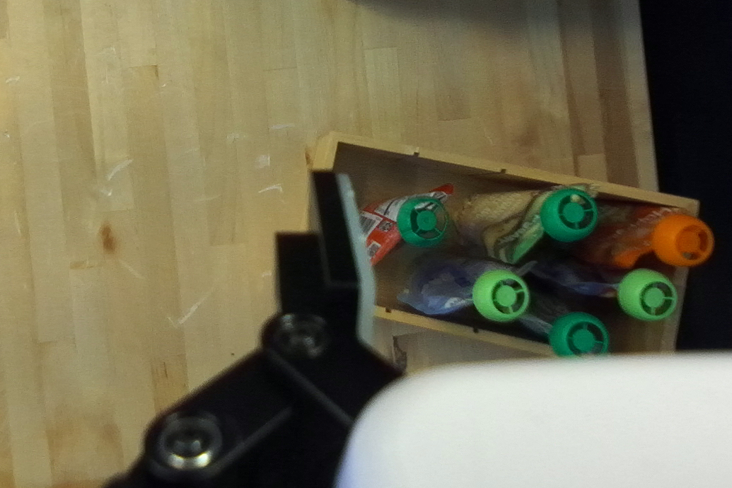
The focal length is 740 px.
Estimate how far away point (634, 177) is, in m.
0.628
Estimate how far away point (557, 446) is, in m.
0.079
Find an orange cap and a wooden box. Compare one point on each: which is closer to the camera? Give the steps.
Orange cap: pixel (682, 237), depth ≈ 45.0 cm
Wooden box: pixel (390, 167), depth ≈ 60.4 cm
Compare the depths: 45.0 < 60.4
Closer to the camera: orange cap
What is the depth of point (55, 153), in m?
0.587
